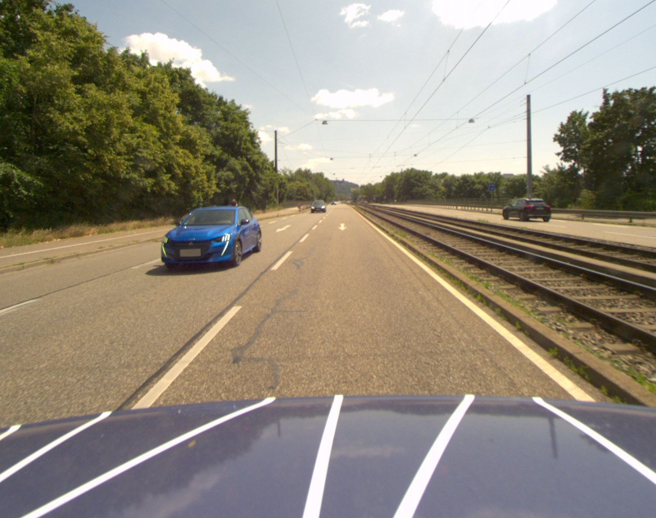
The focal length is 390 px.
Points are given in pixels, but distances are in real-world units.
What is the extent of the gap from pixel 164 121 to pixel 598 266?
1031 inches

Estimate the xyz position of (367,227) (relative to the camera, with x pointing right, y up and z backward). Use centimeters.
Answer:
(226, 184, -2177)

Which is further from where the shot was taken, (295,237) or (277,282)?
(295,237)

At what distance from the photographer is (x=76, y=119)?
15680mm

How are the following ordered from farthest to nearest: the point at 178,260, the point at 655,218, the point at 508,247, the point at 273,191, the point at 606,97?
the point at 273,191 → the point at 606,97 → the point at 655,218 → the point at 508,247 → the point at 178,260

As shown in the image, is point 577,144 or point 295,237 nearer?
point 295,237

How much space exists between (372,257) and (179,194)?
18715 mm

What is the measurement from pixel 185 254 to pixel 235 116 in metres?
33.2

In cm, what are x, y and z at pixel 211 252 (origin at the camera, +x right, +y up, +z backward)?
(-258, 19, -876)

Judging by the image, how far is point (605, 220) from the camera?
993 inches

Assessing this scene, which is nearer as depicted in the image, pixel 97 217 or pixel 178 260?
pixel 178 260

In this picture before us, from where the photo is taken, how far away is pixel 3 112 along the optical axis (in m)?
16.2

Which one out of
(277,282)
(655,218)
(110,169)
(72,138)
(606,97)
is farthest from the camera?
(606,97)

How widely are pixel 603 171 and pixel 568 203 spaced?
497 centimetres

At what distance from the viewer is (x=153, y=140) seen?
21128 mm

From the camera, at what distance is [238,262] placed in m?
9.56

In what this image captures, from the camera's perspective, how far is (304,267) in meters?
9.67

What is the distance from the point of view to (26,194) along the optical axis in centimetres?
1516

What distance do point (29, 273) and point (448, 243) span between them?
41.5 ft

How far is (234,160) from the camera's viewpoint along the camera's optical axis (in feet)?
117

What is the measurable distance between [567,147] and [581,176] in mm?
3269

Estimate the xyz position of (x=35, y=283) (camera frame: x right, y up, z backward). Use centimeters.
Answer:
(-667, -50, -920)

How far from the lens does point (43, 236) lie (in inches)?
605
